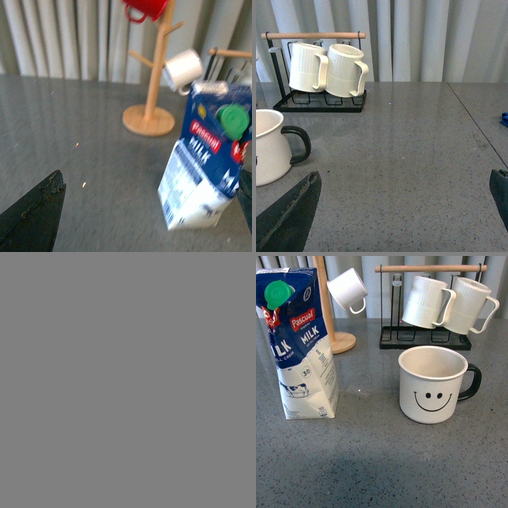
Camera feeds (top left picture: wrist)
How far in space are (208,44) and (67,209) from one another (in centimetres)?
61.1

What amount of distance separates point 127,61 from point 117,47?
0.055 meters

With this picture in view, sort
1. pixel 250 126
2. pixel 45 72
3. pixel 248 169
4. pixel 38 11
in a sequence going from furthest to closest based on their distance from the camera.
pixel 45 72 > pixel 38 11 > pixel 248 169 > pixel 250 126

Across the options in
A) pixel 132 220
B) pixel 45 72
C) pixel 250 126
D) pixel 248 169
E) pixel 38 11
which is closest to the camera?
pixel 250 126

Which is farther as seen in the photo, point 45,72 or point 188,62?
point 45,72

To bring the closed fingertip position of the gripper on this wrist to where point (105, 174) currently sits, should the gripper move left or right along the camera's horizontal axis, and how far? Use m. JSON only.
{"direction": "left", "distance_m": 0.047}

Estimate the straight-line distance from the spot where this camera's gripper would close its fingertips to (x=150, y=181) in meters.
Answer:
0.275

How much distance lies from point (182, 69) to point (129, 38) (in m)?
0.262

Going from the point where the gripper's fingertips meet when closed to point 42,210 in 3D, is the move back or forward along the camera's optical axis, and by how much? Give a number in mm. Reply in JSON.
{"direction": "back", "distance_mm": 24}

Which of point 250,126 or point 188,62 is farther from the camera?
point 188,62

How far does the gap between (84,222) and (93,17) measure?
0.528 meters

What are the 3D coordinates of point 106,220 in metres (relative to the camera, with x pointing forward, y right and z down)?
(0.296, -0.028, 0.135)

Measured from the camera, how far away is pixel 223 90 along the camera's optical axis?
22.0 cm

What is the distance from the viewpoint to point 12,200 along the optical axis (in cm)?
30.8

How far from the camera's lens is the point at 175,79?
43.1 centimetres

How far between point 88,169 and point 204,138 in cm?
21.6

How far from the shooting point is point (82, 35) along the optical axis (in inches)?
23.84

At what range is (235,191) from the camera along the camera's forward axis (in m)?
0.204

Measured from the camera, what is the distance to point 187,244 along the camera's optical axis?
0.278 metres

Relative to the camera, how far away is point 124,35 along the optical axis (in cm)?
61.1

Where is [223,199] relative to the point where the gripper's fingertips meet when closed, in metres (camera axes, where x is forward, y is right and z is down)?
(0.116, 0.093, 0.055)

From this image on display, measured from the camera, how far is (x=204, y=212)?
0.243 m

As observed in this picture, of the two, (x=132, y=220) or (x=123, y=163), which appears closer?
(x=132, y=220)

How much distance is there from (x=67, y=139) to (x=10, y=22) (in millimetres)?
410

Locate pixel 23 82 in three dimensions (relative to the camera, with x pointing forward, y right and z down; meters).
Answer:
(0.646, -0.314, -0.135)

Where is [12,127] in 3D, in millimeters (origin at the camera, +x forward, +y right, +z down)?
(456, -247, 3)

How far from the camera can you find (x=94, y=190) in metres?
0.338
